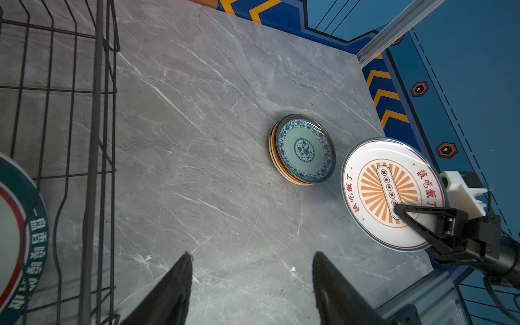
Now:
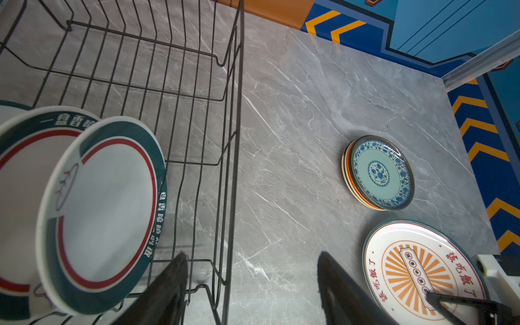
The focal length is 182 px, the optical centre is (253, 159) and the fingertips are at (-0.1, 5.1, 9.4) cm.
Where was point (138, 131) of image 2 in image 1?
out of view
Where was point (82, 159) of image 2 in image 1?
out of view
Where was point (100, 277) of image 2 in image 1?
out of view
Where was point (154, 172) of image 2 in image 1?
[16, 201]
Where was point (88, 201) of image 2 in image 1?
out of view
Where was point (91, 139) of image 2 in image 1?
out of view
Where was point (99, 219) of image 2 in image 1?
out of view
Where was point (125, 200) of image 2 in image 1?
out of view
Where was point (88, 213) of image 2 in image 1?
out of view
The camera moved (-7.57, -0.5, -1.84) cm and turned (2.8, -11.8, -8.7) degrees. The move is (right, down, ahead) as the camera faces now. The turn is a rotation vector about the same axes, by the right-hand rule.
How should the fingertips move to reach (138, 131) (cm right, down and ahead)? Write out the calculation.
Match in image 1: out of view, so can't triangulate
Estimated depth ≈ 21.6 cm
Right of the camera ≈ -13.6 cm
Down from the camera ≈ -3.1 cm
Offset = (right, down, depth) − fingertips = (-13.6, -3.1, 21.6) − (-0.1, 5.1, 9.4) = (-13.5, -8.2, 12.2) cm
Would the fingertips close on that exact spot? no
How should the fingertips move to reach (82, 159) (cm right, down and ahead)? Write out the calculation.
Match in image 1: out of view, so can't triangulate
Estimated depth ≈ 15.2 cm
Right of the camera = (x − centre x) × depth / focal length = (82 − 253) × 15.2 / 182 = -14.3 cm
Down from the camera = (y − centre y) × depth / focal length = (159 − 159) × 15.2 / 182 = 0.0 cm
Offset = (right, down, depth) − fingertips = (-14.3, 0.0, 15.2) − (-0.1, 5.1, 9.4) = (-14.2, -5.1, 5.8) cm
Would the fingertips close on that exact spot? no
